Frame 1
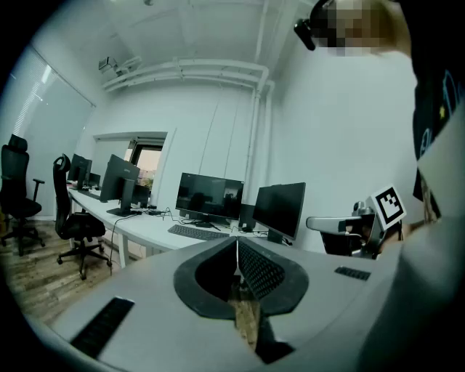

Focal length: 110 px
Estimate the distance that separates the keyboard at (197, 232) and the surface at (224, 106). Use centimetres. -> 168
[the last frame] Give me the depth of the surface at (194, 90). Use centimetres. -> 143
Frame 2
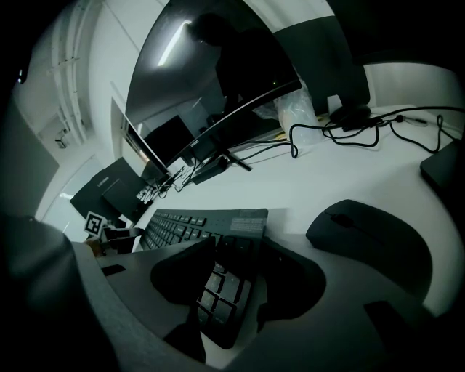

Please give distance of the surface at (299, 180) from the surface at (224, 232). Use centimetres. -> 12
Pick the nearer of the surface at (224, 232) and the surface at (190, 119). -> surface at (224, 232)
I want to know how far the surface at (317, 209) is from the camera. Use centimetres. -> 10
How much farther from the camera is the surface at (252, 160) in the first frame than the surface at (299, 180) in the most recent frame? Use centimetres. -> 115
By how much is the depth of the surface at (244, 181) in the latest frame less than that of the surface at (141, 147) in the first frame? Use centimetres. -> 130
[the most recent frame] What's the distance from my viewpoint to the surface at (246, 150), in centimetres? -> 33
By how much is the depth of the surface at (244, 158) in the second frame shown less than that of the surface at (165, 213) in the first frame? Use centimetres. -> 78
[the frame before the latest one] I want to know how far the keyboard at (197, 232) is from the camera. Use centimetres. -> 71
